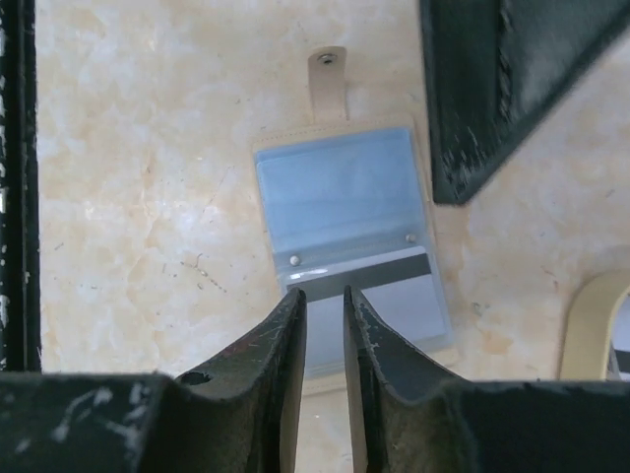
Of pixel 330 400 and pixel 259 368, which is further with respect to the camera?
pixel 330 400

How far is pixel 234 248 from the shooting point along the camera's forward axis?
261mm

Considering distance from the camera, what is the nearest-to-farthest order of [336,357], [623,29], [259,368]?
[259,368] → [623,29] → [336,357]

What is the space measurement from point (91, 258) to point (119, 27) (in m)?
0.14

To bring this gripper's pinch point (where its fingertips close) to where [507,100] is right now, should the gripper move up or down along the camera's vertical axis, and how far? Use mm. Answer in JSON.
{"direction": "up", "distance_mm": 64}

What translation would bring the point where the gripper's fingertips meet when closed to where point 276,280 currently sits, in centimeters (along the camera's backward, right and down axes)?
(-11.1, -2.7, 0.5)

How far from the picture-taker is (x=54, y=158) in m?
0.26

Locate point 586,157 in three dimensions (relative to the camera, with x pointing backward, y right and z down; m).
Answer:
(-0.271, 0.180, -0.052)

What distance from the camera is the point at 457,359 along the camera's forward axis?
26.3 cm

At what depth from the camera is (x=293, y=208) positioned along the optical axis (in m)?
0.25

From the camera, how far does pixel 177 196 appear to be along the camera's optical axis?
26.1 centimetres

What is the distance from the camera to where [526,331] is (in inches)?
10.48

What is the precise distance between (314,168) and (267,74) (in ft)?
0.22

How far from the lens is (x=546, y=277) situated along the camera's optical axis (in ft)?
0.88

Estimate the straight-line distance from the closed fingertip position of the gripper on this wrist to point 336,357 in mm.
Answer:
109

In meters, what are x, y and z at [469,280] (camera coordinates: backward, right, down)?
(-0.266, 0.098, 0.028)

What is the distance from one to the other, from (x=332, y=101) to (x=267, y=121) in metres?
0.04

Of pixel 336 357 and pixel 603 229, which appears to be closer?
pixel 336 357

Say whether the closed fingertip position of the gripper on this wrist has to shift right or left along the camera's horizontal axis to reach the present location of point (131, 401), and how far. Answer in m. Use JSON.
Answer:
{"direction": "left", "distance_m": 0.017}

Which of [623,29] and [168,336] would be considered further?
[168,336]

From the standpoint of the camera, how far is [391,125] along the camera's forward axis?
26.6 centimetres

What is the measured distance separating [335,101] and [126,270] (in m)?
0.16

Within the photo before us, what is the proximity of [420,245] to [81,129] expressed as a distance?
8.50 inches

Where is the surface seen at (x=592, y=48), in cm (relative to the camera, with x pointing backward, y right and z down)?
(-11.5, 7.8, -5.3)

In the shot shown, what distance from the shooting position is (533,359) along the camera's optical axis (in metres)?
0.27

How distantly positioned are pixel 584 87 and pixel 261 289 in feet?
0.82

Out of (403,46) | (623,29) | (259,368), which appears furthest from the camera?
(403,46)
